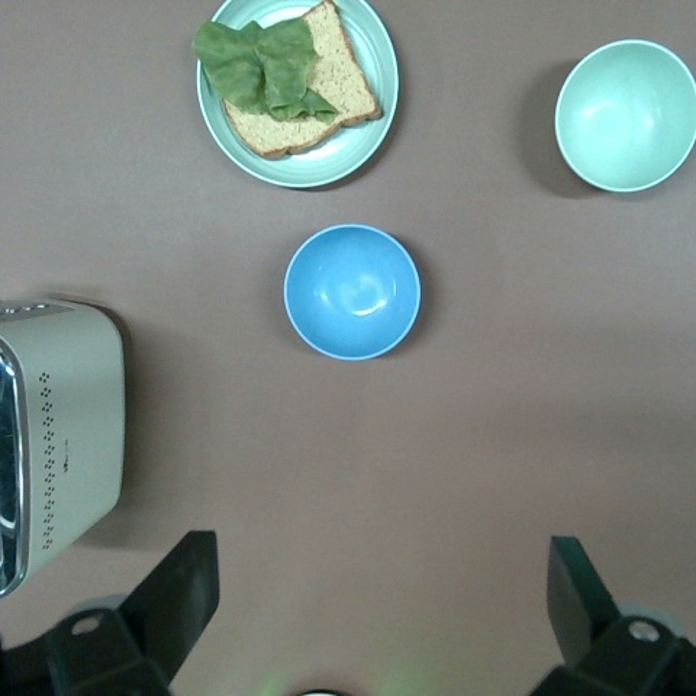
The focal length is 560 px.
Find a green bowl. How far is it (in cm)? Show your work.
Pixel: (628, 105)
Opposite edges: (627, 39), (627, 190)
Size in pixels = 190 - 39 = 151 px
Actual size: about 13.5 cm
Distance = focal length * actual size / size in pixels = 560 * 13.5 / 151 = 50.1 cm
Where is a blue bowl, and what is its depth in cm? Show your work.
Pixel: (351, 286)
Opposite edges: (284, 291), (419, 291)
Size in pixels = 419 - 284 = 135 px
Actual size: about 13.5 cm
Distance = focal length * actual size / size in pixels = 560 * 13.5 / 135 = 56.0 cm
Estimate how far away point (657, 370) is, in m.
0.615
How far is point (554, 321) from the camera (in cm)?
60.9
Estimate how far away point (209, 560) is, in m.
0.146
